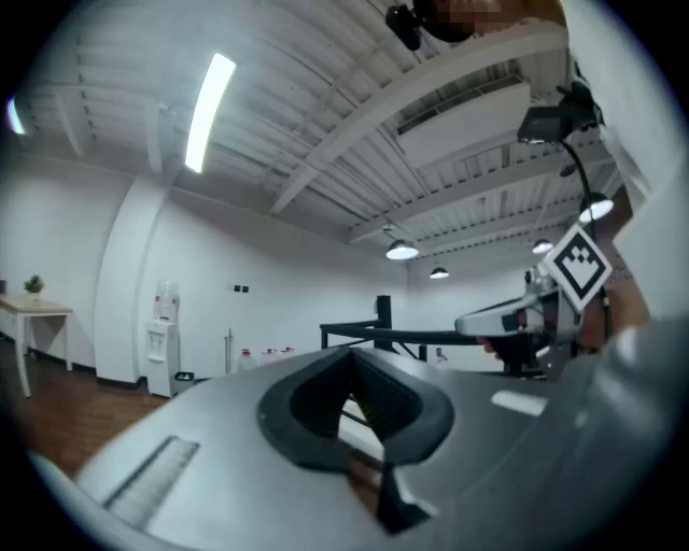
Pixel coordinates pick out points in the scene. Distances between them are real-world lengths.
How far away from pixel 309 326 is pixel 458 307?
4678 millimetres

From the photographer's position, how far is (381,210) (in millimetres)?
2781

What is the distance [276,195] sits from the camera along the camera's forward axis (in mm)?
2235

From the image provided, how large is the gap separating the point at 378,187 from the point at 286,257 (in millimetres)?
1769

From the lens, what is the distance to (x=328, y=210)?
2.766 m

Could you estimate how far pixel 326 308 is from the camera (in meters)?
2.936

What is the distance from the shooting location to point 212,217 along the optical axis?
5.636ft

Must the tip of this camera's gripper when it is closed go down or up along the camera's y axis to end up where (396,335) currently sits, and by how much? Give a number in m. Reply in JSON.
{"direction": "down", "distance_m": 0.321}

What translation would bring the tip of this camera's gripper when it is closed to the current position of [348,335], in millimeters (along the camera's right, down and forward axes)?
(2, 401, 1075)

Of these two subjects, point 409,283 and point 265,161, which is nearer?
point 265,161

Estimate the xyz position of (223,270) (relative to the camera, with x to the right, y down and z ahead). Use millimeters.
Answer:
(-1586, -60, 1795)

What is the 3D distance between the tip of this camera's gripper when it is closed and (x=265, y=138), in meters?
2.024

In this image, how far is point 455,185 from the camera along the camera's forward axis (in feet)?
6.486

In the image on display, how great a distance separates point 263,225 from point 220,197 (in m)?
0.733

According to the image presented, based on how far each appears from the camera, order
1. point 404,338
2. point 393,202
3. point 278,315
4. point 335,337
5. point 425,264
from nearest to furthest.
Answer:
1. point 404,338
2. point 278,315
3. point 393,202
4. point 335,337
5. point 425,264

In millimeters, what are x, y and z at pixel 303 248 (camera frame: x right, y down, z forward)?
(-757, -472, 2727)

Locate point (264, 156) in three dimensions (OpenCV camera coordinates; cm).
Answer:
(-98.1, -141.6, 155.5)

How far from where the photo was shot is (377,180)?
205.7cm

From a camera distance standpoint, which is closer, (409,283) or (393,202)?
(393,202)

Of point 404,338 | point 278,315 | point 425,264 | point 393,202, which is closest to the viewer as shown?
point 404,338

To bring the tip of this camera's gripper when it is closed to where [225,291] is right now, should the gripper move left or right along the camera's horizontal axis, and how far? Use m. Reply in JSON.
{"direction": "left", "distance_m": 1.554}

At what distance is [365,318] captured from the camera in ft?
12.175

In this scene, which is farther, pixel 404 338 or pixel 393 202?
pixel 393 202

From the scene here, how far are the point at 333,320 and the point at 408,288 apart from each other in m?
3.716

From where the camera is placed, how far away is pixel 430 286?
5374 mm

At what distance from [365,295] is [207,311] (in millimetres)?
3090

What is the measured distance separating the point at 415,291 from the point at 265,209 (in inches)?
211.04
